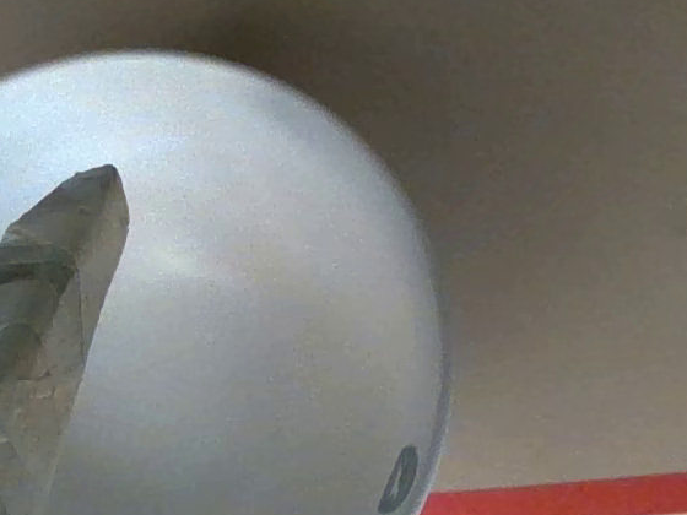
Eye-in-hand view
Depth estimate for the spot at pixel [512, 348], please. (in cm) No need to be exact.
Seen from the camera, the spot at pixel [512, 348] lies at a depth of 20 cm.
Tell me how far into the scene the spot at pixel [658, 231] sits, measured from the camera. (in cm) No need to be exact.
In camera coordinates, the spot at pixel [658, 231] has a depth of 21 cm.
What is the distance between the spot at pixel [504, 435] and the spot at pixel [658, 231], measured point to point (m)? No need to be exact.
A string stretched from the spot at pixel [504, 435] to the spot at pixel [658, 231] would measure 0.07 m.
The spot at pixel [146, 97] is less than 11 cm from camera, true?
no
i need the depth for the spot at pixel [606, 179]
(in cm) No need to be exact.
From the viewpoint of this photo, the spot at pixel [606, 179] is 22 cm away.
